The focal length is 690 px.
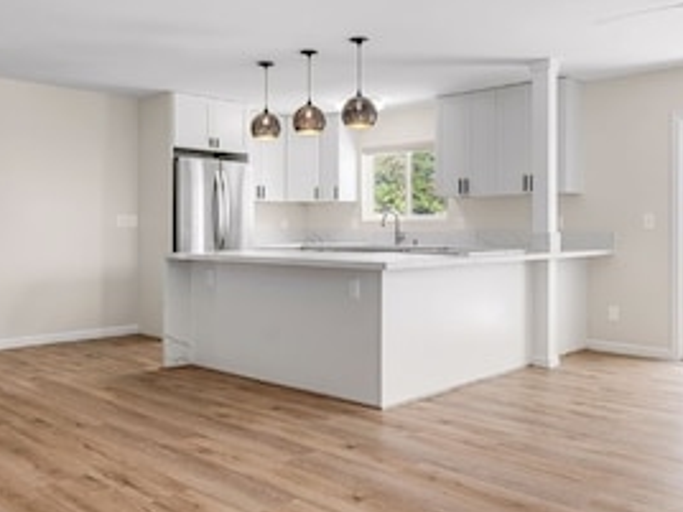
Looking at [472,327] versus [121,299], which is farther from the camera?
[121,299]

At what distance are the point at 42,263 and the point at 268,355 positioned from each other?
2.98 metres

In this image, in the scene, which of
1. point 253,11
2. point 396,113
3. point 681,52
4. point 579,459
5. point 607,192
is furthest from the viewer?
point 396,113

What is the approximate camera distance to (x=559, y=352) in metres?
6.05

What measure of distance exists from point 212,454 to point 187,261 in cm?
238

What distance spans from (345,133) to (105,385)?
13.8 feet

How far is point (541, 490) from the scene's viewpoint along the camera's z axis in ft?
9.67

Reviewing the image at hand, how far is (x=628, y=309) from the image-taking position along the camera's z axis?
6164 millimetres

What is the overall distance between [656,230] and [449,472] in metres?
3.77

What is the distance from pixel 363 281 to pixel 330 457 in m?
1.24

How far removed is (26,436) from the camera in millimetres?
3722

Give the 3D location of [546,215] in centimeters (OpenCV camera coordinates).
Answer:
(169, -35, 566)

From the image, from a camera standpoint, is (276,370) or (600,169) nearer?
(276,370)

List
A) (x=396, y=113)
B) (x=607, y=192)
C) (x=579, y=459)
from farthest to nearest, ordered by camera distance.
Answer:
(x=396, y=113) > (x=607, y=192) > (x=579, y=459)

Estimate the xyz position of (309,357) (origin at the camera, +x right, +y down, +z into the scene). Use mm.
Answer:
(-213, 672, 4648)

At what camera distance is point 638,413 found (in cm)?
415

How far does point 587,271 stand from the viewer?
21.1 feet

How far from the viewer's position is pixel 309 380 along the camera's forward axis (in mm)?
4647

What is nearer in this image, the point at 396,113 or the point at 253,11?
the point at 253,11

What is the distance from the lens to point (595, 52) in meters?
5.29

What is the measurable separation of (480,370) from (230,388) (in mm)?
1796

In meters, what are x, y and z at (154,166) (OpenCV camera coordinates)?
(-1.95, -0.94, 7.13)

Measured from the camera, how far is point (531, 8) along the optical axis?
423cm
